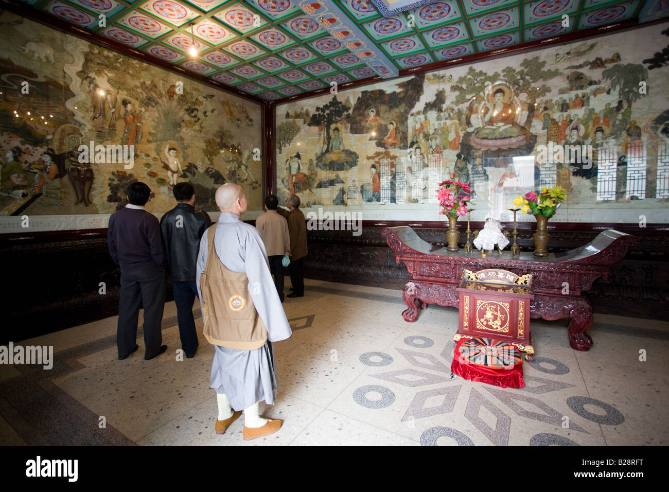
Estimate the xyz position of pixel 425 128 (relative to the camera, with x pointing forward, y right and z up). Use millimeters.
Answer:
(6445, 1890, 2422)

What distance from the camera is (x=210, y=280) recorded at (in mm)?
2023

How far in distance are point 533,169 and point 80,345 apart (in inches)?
288

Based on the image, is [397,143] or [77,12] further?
[397,143]

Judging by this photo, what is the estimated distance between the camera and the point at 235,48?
569 centimetres

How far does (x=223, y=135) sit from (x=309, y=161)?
211 centimetres

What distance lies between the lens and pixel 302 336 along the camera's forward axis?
3.99 m

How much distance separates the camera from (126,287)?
331 cm

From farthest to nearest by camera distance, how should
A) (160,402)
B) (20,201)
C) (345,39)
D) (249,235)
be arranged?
(345,39) > (20,201) > (160,402) > (249,235)

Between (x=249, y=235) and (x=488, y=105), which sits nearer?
(x=249, y=235)

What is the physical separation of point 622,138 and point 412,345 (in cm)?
480

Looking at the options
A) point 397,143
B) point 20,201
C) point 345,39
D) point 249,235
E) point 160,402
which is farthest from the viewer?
point 397,143

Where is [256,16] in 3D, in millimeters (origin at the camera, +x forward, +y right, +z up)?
(4762, -1192, 3512)

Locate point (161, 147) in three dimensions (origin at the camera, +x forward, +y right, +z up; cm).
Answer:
(602, -334, 190)

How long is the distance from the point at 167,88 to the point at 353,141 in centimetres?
397

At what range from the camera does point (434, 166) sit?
21.0 feet

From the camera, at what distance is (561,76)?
5297 millimetres

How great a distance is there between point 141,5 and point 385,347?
226 inches

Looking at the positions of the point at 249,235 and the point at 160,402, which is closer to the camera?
the point at 249,235

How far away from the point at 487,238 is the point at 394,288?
100 inches

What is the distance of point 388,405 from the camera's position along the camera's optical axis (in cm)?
252

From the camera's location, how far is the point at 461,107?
19.9ft

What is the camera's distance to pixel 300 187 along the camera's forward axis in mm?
8195
